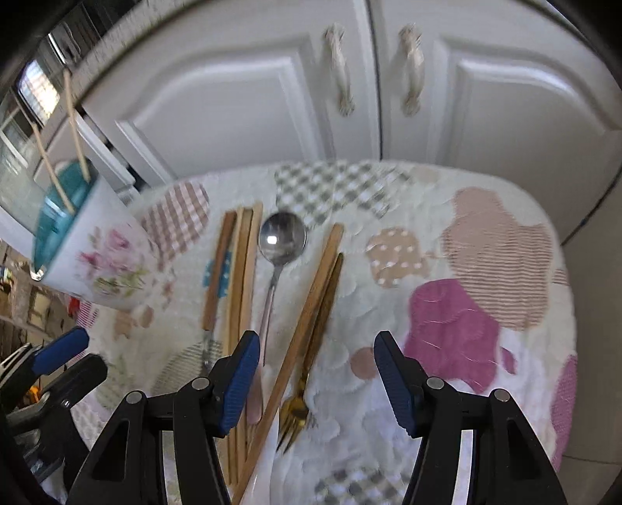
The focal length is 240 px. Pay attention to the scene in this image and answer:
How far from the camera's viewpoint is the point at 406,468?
0.348 ft

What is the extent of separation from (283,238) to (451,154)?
24.8 cm

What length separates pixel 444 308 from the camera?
0.146 metres

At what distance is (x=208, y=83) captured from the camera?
0.635 feet

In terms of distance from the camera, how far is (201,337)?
6.78 inches

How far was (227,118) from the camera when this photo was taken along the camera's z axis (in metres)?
0.245

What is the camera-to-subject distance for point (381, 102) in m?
0.207

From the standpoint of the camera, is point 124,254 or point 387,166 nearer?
point 124,254

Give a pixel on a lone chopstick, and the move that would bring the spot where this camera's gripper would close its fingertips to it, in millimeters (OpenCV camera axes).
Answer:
(303, 330), offset (-8, 0, 26)

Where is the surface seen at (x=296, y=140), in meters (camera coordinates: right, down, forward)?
(-0.023, -0.175, 0.273)

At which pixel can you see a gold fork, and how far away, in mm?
(297, 408), 138 mm

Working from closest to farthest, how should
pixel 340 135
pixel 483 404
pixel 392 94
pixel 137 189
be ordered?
pixel 483 404 < pixel 392 94 < pixel 340 135 < pixel 137 189

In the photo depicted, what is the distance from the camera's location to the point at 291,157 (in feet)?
0.992

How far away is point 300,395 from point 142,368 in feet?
0.506

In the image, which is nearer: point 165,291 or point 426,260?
point 426,260

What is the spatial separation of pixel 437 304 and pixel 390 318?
35 millimetres

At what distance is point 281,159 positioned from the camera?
1.001 feet

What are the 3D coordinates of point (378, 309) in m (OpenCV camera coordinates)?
(0.043, 0.022, 0.156)

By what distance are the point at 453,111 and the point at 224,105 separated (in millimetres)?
271
